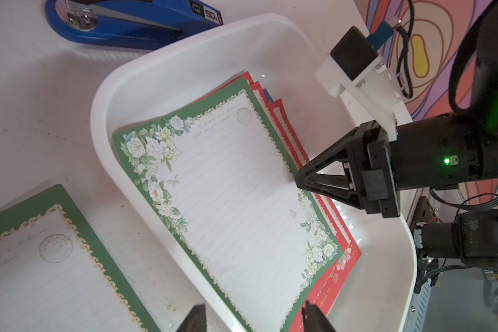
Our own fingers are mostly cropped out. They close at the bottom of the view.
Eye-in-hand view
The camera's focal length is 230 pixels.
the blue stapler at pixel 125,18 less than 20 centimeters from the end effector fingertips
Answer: No
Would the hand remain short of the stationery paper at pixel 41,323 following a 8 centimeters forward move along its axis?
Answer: No
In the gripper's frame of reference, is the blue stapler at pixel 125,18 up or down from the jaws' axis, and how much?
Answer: Up: 12.4 centimeters
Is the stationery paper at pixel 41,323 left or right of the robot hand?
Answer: Left
